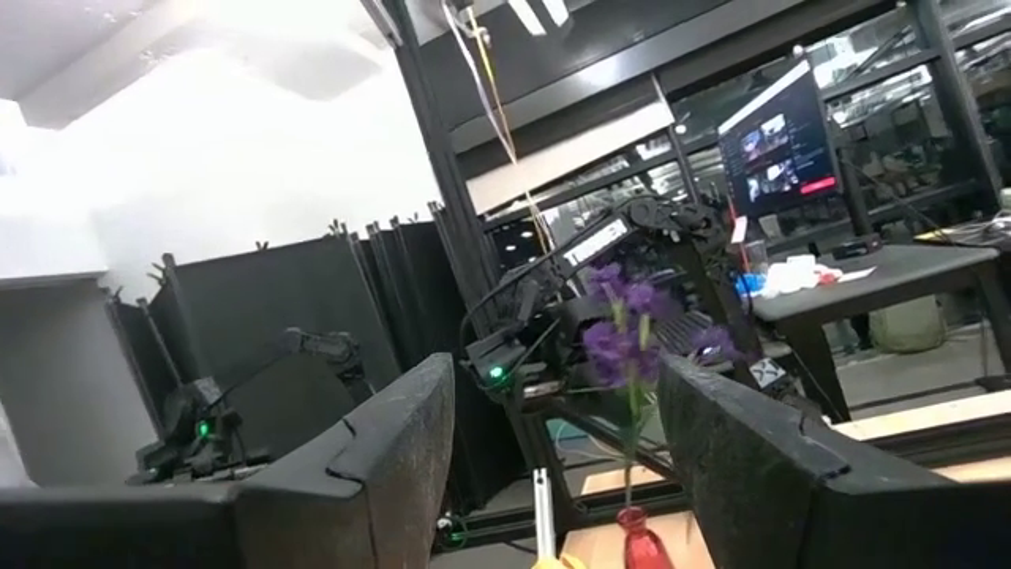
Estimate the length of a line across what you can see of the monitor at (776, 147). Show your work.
Physical span: about 30.0 cm
Edges: (762, 93), (791, 205)
Span in pixels = sqrt((791 - 762)^2 + (205 - 93)^2) = 116 px
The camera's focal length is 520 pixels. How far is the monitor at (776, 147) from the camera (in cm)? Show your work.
Depth = focal length * physical span / span in pixels = 520 * 30.0 / 116 = 134.5 cm
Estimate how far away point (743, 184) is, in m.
1.527
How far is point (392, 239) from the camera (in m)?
2.929
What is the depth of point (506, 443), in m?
3.269
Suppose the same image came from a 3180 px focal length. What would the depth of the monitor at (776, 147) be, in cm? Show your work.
Depth = focal length * physical span / span in pixels = 3180 * 30.0 / 116 = 822.4 cm
